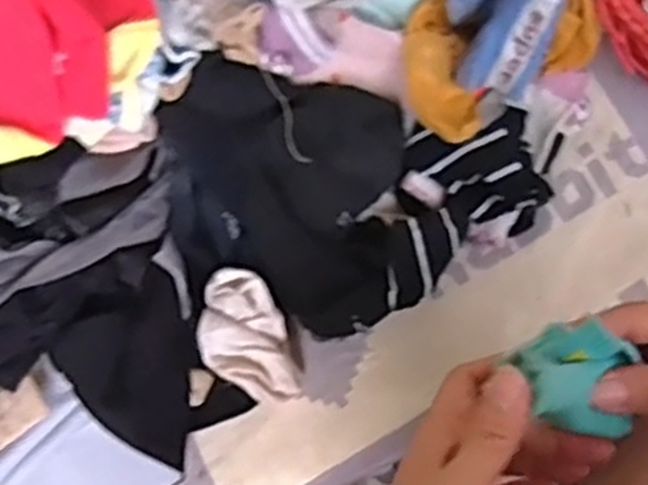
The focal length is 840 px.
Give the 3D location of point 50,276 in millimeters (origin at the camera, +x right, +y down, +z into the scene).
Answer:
(-155, 22, 517)

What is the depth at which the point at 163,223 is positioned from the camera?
21.66 inches

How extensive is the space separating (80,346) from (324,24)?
254 millimetres

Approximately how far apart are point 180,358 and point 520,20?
30.2 centimetres

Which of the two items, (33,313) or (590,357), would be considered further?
(33,313)

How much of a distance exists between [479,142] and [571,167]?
10.2cm

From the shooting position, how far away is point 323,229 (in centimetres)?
54.6

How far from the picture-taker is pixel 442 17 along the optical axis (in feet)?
1.800

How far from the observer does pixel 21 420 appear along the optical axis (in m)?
0.531

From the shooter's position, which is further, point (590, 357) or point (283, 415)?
point (283, 415)

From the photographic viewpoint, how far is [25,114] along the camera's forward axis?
486 mm

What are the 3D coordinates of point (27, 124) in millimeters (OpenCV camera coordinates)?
(-155, -61, 485)

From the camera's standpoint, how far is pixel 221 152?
0.554 meters

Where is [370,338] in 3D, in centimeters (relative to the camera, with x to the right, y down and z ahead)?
(3.5, 6.9, 59.6)

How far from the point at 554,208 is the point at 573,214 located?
0.014 meters

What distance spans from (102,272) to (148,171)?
0.234 feet

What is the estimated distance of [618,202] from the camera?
1.955ft

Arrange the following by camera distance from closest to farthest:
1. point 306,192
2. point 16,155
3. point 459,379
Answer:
1. point 459,379
2. point 16,155
3. point 306,192

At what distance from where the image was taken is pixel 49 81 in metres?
0.490

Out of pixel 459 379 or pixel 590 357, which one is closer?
pixel 590 357

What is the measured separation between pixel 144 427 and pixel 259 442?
8.5 cm

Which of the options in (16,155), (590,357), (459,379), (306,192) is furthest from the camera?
(306,192)

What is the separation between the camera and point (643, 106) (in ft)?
1.991
